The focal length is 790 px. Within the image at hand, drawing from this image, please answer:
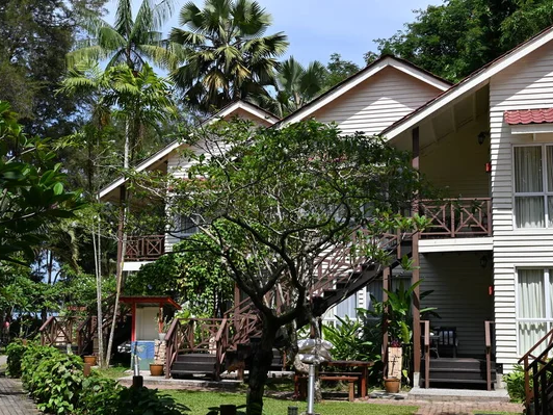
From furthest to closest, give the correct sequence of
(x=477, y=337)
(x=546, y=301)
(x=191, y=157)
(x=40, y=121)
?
(x=40, y=121) → (x=477, y=337) → (x=546, y=301) → (x=191, y=157)

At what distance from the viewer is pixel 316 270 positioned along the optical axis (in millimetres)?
20715

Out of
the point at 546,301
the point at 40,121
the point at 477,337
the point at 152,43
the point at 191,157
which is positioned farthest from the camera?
the point at 40,121

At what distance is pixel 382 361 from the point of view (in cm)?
1844

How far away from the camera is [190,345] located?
806 inches

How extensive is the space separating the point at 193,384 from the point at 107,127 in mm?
8494

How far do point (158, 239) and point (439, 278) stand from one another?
8.83 m

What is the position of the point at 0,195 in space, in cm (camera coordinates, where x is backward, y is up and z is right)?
(-408, 6, -143)

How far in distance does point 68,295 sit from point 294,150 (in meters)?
23.8

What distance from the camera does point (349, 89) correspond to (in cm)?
2240

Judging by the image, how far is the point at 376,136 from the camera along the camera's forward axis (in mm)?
11143

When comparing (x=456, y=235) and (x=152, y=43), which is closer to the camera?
(x=456, y=235)

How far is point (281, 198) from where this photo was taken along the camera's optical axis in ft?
38.5

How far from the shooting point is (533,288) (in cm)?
1801

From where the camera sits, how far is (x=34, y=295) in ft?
101

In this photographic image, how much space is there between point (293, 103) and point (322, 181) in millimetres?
24469

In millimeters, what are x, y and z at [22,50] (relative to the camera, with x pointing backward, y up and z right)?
(-37110, 7387, -11961)

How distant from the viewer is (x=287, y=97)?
35.0 meters

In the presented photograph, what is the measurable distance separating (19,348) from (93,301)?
5.77 metres

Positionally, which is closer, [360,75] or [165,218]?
[165,218]

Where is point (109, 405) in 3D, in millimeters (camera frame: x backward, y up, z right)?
(-10235, -2565, -2166)

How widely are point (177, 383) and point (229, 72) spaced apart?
17.9 meters

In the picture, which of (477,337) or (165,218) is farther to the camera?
(477,337)
